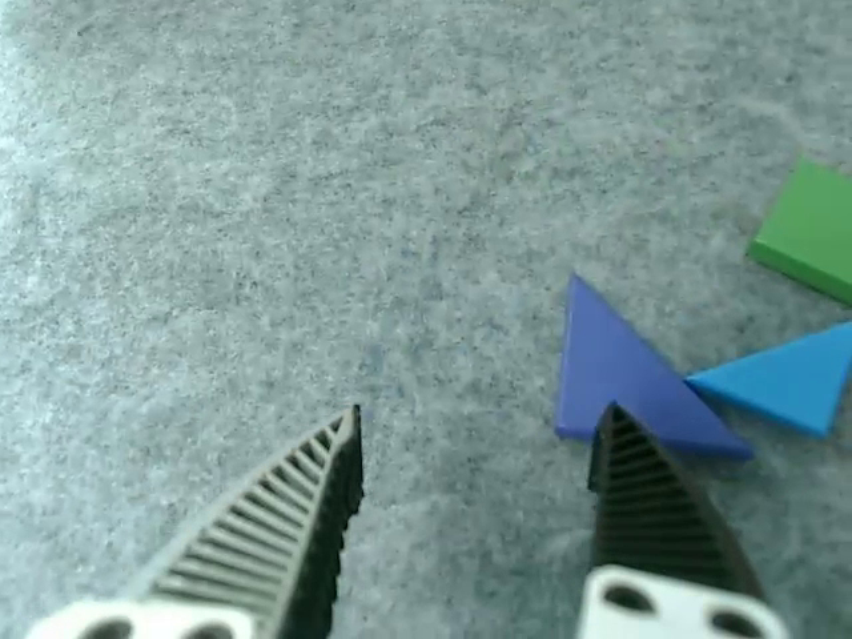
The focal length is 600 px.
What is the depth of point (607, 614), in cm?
7.2
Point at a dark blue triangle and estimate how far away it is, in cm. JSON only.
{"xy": [618, 366], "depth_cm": 14.6}
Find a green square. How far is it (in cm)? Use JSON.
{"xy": [811, 226], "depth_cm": 14.9}
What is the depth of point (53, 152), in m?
0.221
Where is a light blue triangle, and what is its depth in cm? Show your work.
Position in the image: (791, 381)
Endpoints: (768, 349), (796, 429)
Apparent size = sqrt((796 - 768)^2 + (429 - 349)^2) = 85 px
True size ≈ 1.9 cm
Distance = focal length * true size / apparent size = 600 * 1.9 / 85 = 13.4 cm
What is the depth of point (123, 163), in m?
0.211
